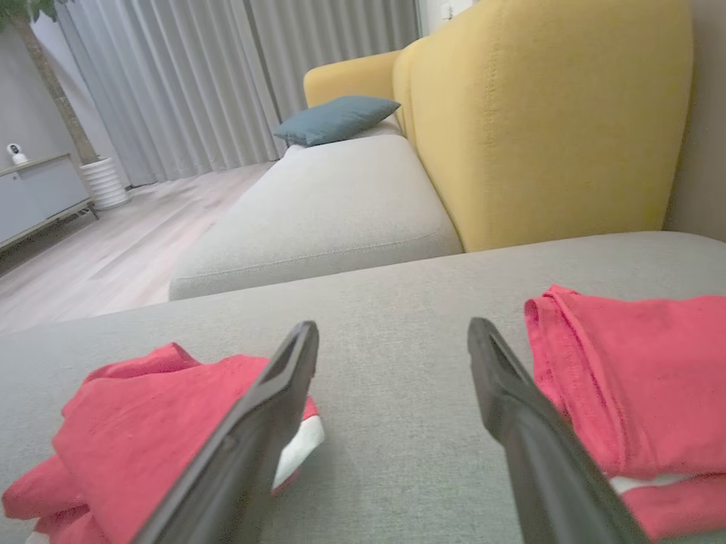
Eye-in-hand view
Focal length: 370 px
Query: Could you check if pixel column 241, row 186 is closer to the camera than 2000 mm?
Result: no
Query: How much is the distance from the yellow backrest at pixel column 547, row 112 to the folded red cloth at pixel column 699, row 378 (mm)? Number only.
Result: 400
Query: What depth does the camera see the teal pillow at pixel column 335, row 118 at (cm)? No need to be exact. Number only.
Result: 168
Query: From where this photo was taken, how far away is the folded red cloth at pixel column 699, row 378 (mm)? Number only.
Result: 198
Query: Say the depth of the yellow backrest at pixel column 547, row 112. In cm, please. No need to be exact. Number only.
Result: 49
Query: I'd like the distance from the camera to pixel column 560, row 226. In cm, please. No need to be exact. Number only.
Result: 55
